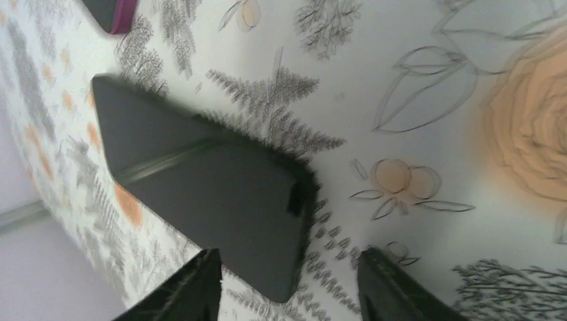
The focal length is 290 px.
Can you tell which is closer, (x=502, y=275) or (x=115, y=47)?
(x=502, y=275)

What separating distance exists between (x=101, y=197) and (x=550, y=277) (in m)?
0.293

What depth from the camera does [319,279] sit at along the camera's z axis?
112mm

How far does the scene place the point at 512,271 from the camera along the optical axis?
0.226 ft

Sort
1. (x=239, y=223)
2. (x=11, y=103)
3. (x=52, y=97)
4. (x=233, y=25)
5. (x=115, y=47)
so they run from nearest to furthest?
(x=233, y=25)
(x=239, y=223)
(x=115, y=47)
(x=52, y=97)
(x=11, y=103)

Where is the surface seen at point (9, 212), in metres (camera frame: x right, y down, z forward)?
(-0.480, 0.092, 0.499)

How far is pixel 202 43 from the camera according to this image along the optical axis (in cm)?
10.9

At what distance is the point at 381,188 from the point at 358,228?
1.7cm

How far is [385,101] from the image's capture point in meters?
0.074

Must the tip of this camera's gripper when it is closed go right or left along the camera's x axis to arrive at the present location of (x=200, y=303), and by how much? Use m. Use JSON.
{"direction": "left", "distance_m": 0.023}

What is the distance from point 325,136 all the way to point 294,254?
4.9cm

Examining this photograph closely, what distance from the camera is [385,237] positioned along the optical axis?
3.46 inches

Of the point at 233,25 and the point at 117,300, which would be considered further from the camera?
the point at 117,300

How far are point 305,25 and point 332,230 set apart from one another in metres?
0.066

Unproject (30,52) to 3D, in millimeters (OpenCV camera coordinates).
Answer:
(-216, -91, 243)

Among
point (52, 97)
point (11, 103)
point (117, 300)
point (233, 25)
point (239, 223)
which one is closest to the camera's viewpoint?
point (233, 25)

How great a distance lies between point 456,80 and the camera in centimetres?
6.3

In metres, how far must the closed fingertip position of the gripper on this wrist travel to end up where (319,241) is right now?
0.016

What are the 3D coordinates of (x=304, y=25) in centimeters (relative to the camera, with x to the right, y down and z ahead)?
(0.6, -3.8, 8.1)

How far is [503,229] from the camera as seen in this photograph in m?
0.067

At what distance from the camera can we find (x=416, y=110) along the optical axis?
7.0cm

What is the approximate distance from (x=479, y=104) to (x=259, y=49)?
6.4 cm

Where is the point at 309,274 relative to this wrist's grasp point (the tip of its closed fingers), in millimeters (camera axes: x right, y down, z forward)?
(8, 11, 20)

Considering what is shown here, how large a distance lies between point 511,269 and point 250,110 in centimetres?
8.8

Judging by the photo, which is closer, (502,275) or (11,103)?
(502,275)

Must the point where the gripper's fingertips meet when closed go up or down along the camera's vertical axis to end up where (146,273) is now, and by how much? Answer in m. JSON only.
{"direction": "down", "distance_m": 0.065}

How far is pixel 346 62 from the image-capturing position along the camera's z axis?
0.253 feet
